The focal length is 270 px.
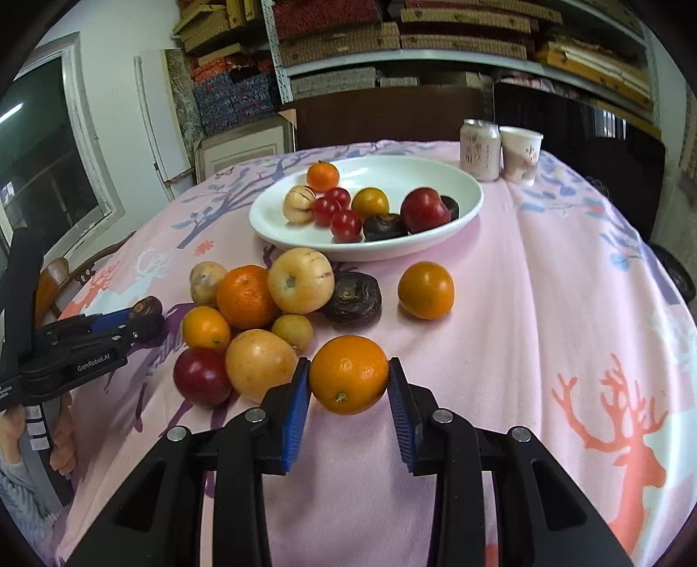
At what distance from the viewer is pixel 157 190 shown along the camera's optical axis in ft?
3.535

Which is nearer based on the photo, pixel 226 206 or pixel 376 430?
pixel 376 430

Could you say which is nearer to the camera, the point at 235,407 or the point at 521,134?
the point at 235,407

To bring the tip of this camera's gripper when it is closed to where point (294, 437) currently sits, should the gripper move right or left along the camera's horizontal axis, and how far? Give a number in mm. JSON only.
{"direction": "left", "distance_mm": 19}

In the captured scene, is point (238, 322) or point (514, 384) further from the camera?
point (238, 322)

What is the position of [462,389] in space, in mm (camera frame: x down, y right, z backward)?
(52, 63, -136)

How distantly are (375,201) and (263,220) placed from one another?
0.121 m

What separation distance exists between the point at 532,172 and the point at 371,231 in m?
0.311

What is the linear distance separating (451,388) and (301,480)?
0.096m

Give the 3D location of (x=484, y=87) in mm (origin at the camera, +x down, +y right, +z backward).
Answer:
(-899, 574, -774)

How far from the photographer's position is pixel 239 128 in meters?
1.087

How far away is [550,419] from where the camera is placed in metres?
0.106

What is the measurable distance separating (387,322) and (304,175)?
0.899 ft

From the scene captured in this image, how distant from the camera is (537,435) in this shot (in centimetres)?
10.2

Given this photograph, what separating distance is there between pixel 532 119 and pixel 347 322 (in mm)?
1110

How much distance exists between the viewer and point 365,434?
12.9cm

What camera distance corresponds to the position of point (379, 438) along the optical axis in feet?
0.413

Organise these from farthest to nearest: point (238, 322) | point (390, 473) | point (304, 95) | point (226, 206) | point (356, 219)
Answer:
point (304, 95)
point (226, 206)
point (356, 219)
point (238, 322)
point (390, 473)

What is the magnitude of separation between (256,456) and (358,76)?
1.311 m

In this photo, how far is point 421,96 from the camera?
842 mm

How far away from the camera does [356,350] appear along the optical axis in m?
0.110

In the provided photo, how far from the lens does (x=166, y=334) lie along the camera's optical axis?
205 mm

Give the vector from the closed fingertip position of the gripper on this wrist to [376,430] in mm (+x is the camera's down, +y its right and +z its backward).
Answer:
(34, 13, 0)

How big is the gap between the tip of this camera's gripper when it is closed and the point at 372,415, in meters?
0.031

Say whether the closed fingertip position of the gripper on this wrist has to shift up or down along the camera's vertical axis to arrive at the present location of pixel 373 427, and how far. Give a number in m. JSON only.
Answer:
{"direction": "down", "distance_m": 0.033}

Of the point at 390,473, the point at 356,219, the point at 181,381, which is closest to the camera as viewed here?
the point at 390,473

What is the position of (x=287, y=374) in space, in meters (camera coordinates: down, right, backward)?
(0.040, -0.033, -0.133)
